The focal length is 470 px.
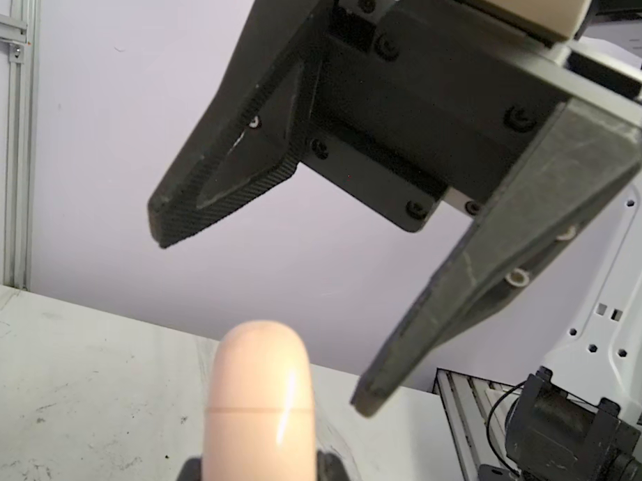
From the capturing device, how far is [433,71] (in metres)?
0.13

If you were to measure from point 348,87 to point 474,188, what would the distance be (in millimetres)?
51

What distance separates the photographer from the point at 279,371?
0.289ft

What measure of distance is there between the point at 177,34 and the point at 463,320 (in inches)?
27.01

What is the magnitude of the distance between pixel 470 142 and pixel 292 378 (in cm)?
9.3

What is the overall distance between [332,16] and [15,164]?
2.525 feet

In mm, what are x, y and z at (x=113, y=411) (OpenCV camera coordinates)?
(-228, 173, 496)

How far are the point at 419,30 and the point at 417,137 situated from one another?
36mm

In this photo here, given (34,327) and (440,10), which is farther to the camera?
(34,327)

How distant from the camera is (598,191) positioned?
0.11 meters

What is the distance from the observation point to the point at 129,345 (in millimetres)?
631

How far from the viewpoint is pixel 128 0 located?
677 mm

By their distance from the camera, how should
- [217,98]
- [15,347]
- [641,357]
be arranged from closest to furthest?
1. [217,98]
2. [641,357]
3. [15,347]

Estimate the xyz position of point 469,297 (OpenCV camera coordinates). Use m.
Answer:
(0.030, 0.011, 0.103)

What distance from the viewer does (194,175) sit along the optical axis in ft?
0.38

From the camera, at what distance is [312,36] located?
0.14 meters

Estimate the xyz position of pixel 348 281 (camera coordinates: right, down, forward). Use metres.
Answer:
(0.037, 0.058, 0.742)

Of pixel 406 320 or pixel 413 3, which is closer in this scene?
pixel 406 320

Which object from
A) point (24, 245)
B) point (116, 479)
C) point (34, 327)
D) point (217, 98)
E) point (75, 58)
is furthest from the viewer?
point (24, 245)

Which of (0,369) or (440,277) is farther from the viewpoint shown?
(0,369)

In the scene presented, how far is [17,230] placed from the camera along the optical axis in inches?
29.51

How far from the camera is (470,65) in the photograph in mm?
127
